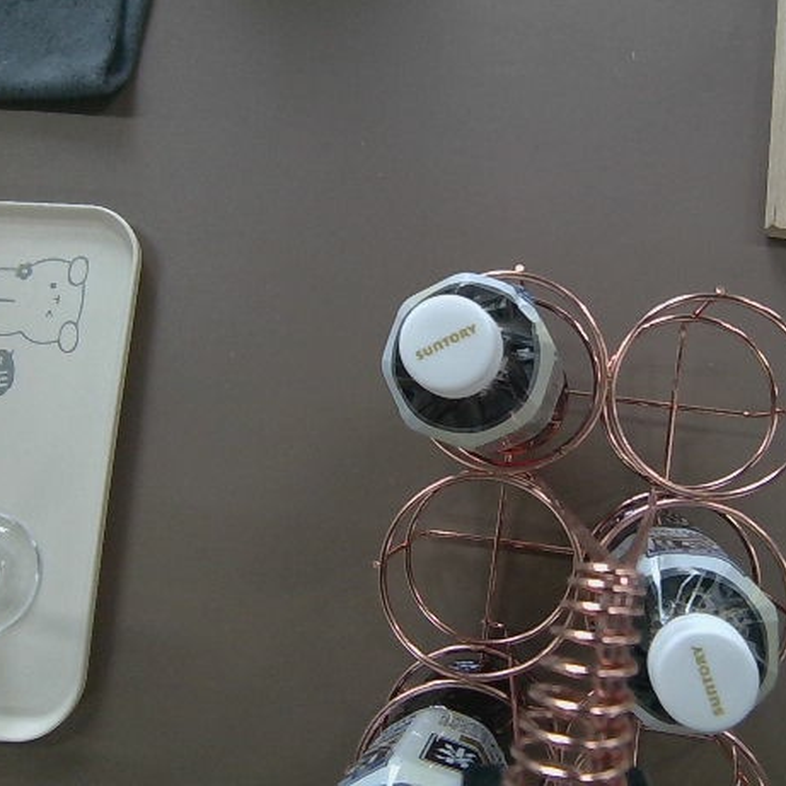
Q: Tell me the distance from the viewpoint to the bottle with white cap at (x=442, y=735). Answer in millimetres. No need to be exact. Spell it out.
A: Three hundred twenty millimetres
